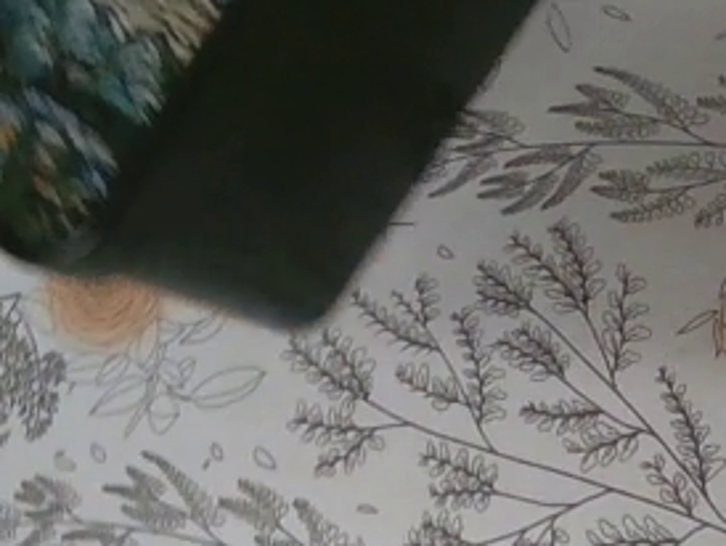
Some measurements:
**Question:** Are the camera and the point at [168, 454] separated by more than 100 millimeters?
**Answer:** yep

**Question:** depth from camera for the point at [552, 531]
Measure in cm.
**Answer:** Around 21 centimeters.

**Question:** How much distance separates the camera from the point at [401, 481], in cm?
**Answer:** Maybe 23 centimeters.

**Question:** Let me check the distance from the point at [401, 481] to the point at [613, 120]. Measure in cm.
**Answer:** Roughly 9 centimeters.

